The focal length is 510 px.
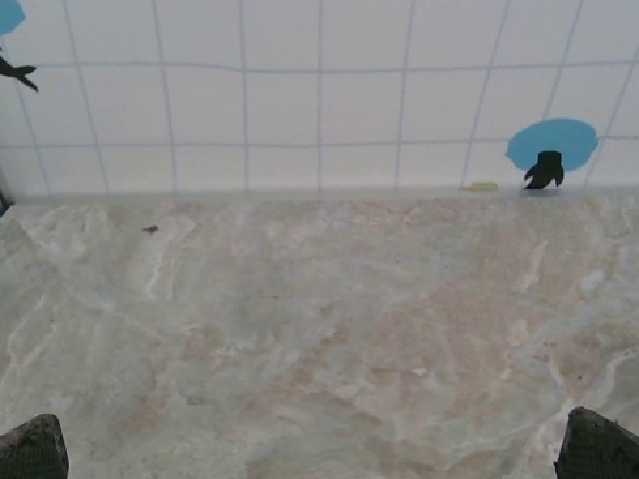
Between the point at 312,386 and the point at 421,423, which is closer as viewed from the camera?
the point at 421,423

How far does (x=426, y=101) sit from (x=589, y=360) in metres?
0.27

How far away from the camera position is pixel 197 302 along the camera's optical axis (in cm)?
37.5

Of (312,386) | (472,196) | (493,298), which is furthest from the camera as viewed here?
(472,196)

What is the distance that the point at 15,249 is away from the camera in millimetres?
426

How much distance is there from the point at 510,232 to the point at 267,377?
0.838 ft

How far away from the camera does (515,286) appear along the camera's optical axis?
0.39 metres

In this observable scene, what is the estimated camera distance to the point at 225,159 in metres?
0.52

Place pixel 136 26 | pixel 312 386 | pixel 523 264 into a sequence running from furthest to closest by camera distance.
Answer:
pixel 136 26 > pixel 523 264 > pixel 312 386

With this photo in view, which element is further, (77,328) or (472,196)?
(472,196)

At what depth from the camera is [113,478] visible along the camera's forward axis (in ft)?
0.86

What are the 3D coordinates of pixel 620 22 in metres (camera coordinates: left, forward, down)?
(-0.261, 0.457, -0.188)

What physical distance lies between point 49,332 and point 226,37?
0.925 feet

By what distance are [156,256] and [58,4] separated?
0.23 m

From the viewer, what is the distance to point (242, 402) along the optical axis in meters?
0.30

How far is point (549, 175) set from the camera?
1.779ft

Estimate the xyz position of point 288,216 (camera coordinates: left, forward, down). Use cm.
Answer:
(2.9, 46.9, -2.1)

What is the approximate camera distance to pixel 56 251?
42.6 cm

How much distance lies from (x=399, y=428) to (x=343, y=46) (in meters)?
0.33

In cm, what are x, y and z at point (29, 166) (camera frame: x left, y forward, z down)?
(29.3, 50.9, -7.4)

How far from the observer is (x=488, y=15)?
0.45 meters

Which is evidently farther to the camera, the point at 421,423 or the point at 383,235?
the point at 383,235

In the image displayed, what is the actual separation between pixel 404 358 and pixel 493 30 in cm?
30.3
